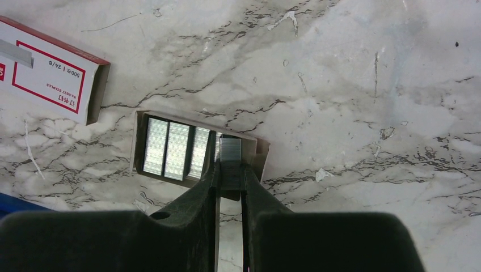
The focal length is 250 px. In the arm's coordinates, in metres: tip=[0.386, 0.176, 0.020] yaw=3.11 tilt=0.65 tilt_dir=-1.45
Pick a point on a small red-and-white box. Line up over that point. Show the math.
Small red-and-white box: pixel (52, 73)
Going straight down, the gripper lands at: (234, 165)
Gap right in the image ≈ -0.102 m
Gap up in the image ≈ 0.057 m
Image right, in the arm's axes = (cos(yaw), sin(yaw)) = (cos(3.11), sin(3.11)) = (-1.000, 0.032)
Image up, in the arm's axes = (-sin(yaw), cos(yaw)) = (-0.032, -1.000)
Move = gap right × image right + gap up × image up = -0.102 × (-1.000, 0.032) + 0.057 × (-0.032, -1.000) = (0.100, -0.060) m
Goal = tip + move = (0.386, 0.176) + (0.100, -0.060) = (0.486, 0.116) m
Length of the move = √(0.100² + (-0.060)²) = 0.117 m
Lined up before moving (within 0.02 m)? 0.117 ≥ 0.02, so no
